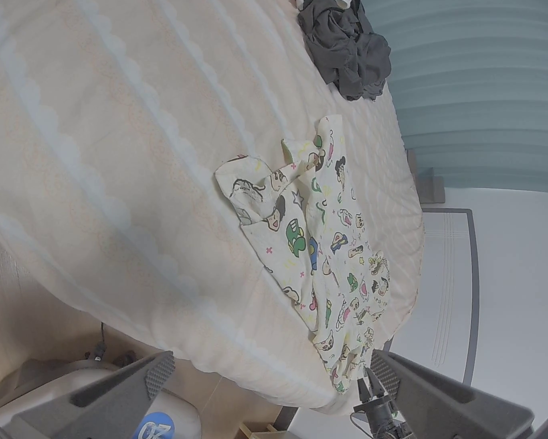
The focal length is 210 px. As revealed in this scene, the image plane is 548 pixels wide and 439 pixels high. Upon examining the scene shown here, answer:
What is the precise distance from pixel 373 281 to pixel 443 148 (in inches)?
59.95

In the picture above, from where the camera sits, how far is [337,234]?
0.359 meters

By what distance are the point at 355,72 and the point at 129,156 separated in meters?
0.439

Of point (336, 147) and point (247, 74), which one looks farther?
point (336, 147)

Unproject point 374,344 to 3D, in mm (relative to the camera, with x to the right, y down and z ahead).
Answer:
(371, 440, 624)

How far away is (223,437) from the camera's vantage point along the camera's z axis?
58.1cm

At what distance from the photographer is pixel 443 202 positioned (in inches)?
52.92

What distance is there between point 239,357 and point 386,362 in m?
0.198

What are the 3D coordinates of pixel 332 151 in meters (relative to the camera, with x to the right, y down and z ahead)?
(0.097, -0.116, 0.341)

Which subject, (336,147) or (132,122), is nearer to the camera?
(132,122)

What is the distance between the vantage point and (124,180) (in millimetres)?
132

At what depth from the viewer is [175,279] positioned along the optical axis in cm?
15.9

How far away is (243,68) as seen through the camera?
0.740ft

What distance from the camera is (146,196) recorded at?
0.144 metres

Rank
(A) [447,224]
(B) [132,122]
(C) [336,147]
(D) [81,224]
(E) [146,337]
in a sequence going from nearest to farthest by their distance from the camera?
1. (D) [81,224]
2. (B) [132,122]
3. (E) [146,337]
4. (C) [336,147]
5. (A) [447,224]

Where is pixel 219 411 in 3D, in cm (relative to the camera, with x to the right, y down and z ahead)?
(-22.1, 76.5, 60.2)

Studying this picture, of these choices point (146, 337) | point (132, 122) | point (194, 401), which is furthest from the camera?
point (194, 401)

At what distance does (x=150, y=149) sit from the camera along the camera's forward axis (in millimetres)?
147

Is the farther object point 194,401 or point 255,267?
point 194,401

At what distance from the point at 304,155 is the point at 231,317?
22.5 centimetres

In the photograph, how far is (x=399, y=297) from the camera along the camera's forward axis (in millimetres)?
673

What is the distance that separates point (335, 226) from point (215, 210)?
233 millimetres

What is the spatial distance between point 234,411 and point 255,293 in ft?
2.837
